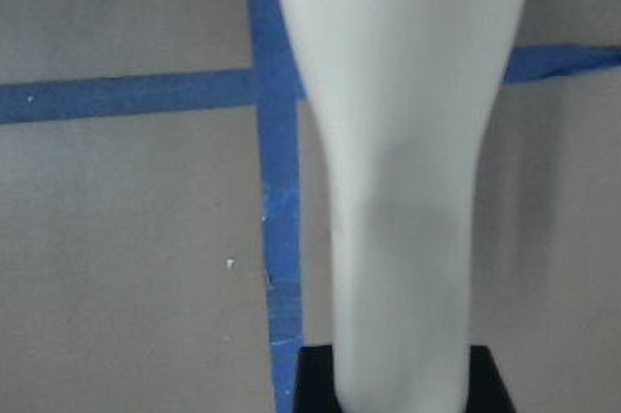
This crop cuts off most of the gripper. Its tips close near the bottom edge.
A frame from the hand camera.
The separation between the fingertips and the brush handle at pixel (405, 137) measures sixty-four millimetres.
